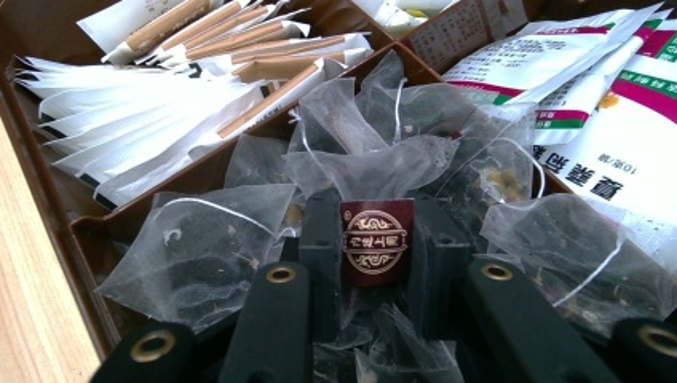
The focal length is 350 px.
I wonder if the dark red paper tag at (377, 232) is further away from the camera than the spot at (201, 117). Nope
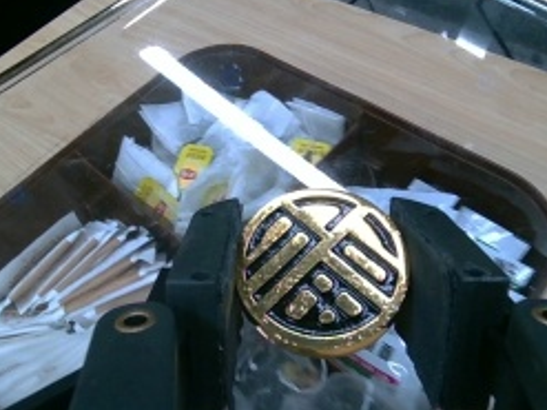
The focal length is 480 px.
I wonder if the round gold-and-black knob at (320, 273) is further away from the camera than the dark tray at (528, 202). Nope
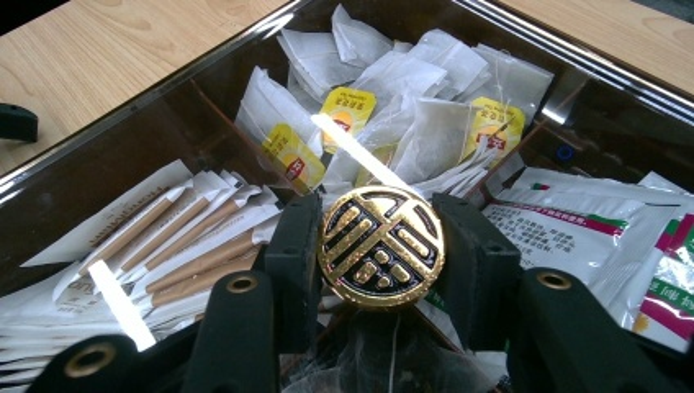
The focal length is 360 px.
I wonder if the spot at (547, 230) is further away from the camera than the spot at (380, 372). Yep
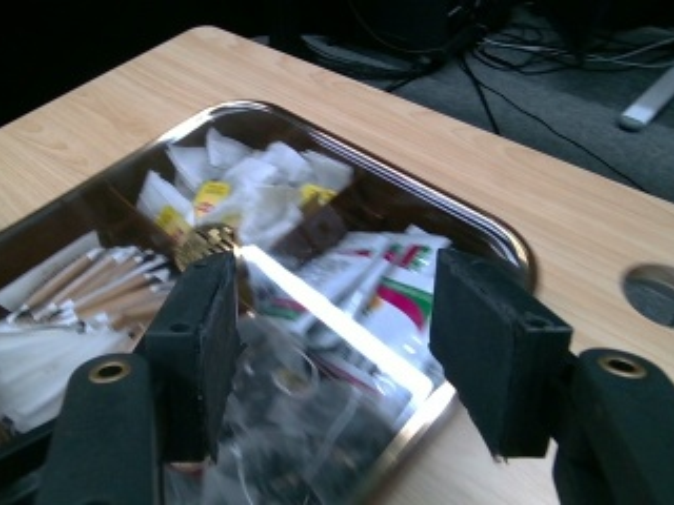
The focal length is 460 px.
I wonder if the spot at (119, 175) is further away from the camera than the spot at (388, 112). Nope
